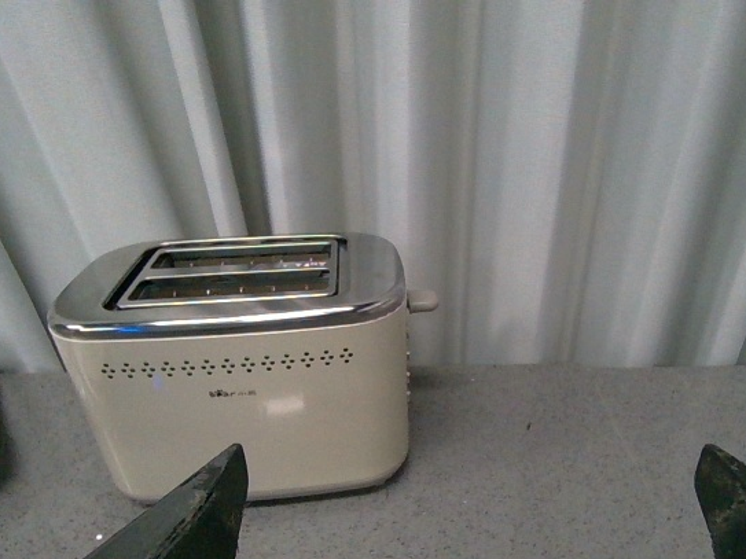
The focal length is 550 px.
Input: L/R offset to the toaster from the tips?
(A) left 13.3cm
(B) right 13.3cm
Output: A
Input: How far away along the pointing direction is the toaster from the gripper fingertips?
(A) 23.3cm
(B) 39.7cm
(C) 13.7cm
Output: A
